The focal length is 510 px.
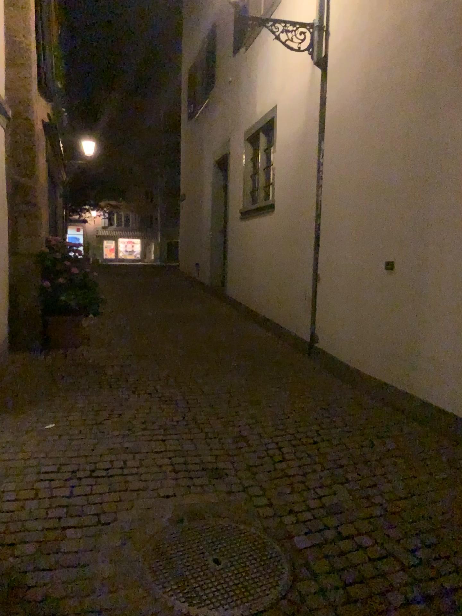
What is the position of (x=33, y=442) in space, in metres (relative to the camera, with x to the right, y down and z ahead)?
(-1.36, 0.98, 3.56)

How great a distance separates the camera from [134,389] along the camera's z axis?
4.82 meters

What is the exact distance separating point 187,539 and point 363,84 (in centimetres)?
404

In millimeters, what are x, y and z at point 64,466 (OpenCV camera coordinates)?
(-1045, 1048, 3246)

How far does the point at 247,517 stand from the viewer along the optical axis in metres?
2.84

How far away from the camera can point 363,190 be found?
4688 mm

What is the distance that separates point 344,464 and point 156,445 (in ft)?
4.30

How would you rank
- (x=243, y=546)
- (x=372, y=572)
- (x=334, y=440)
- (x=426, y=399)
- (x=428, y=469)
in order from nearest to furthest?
(x=372, y=572), (x=243, y=546), (x=428, y=469), (x=334, y=440), (x=426, y=399)

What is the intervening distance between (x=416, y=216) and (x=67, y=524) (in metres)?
3.30

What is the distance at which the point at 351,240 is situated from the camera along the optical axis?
193 inches

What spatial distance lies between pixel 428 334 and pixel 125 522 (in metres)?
2.62

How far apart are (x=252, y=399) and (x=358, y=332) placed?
1191mm

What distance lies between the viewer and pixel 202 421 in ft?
13.7

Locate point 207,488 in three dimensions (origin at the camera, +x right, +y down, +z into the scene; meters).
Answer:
(-0.14, 1.14, 3.11)

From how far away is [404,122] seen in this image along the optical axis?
4250mm

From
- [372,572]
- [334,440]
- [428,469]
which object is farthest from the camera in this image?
[334,440]

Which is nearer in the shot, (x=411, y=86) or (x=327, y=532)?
(x=327, y=532)

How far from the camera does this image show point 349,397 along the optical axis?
15.1 ft

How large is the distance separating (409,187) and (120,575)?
3490 millimetres

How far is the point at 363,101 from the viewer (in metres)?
4.66

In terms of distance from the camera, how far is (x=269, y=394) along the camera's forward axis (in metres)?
4.77

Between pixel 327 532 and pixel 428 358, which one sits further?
pixel 428 358
